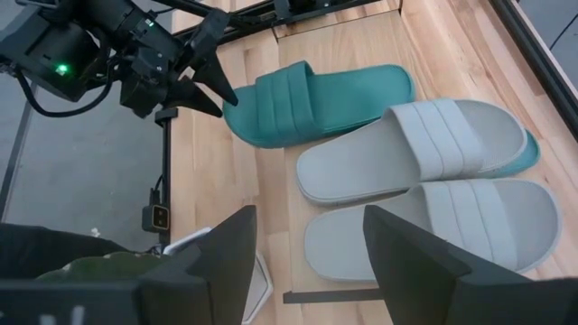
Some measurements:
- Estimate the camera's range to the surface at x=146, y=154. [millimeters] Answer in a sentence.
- The surface at x=146, y=154 sits about 1731 mm away.
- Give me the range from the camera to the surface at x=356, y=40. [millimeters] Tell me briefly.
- Depth: 456 mm.
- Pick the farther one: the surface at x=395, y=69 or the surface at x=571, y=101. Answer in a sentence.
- It would be the surface at x=571, y=101.
